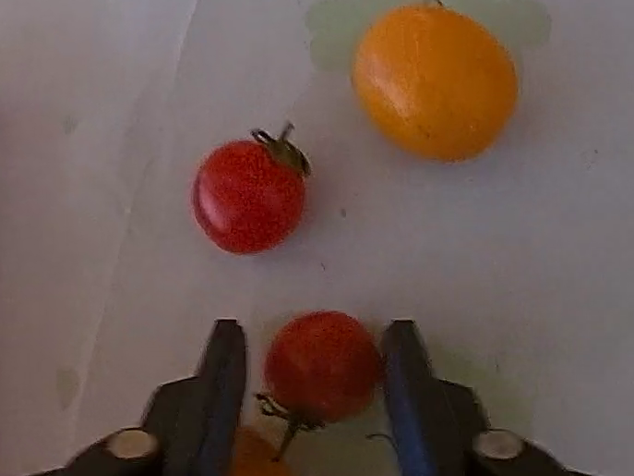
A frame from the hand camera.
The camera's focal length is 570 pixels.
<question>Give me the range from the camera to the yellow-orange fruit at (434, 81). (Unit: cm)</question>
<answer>about 11.7cm</answer>
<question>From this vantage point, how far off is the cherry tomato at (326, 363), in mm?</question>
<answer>about 113mm</answer>
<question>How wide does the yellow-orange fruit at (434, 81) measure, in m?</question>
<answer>about 0.038m</answer>
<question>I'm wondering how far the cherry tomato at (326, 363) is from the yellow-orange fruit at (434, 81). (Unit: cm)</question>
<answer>about 6.3cm</answer>
